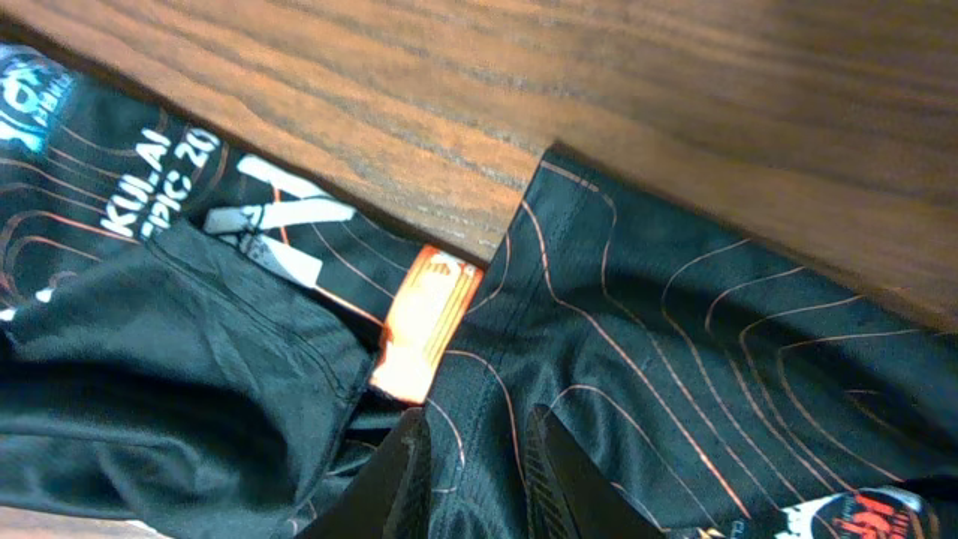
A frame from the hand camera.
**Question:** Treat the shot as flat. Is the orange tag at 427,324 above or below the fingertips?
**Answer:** In the shot, the orange tag at 427,324 is above the fingertips.

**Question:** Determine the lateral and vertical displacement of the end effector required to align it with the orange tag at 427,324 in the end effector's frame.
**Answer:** Move the gripper 0.017 m left and 0.020 m down.

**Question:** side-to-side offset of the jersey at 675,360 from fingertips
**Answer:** 0.064 m right or so.

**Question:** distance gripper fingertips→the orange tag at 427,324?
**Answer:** 0.084 m, roughly.

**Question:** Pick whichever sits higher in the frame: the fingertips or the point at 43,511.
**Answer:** In the frame, the fingertips appear higher than the point at 43,511.

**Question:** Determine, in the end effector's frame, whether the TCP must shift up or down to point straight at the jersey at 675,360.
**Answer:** In the end effector's frame, pointing straight at the jersey at 675,360 requires the gripper to move down.

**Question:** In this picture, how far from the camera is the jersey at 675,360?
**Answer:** 0.155 m.

